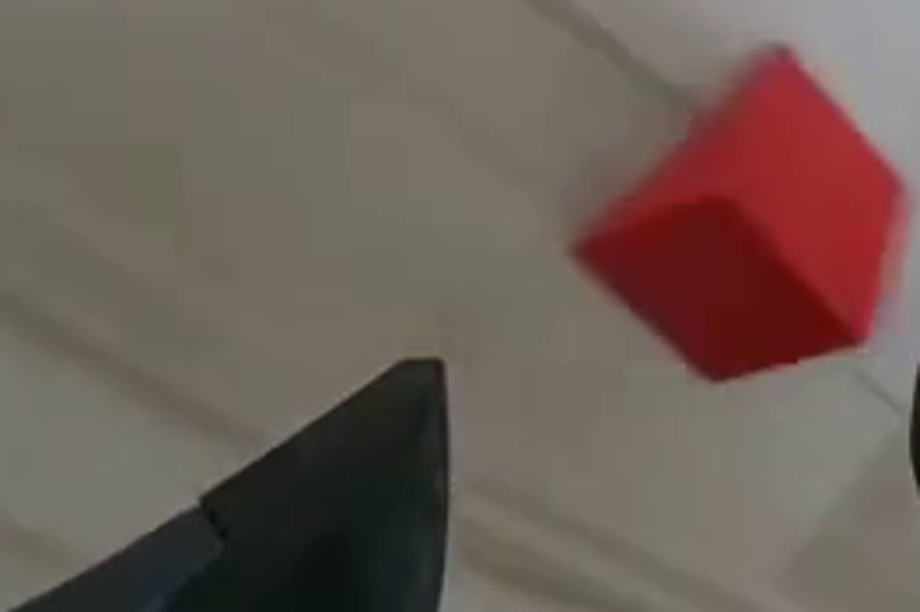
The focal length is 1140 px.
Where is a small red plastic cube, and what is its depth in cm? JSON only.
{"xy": [746, 215], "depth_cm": 14.0}
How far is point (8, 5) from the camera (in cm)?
13.0
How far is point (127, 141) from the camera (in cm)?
13.8
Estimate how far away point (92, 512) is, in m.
0.150
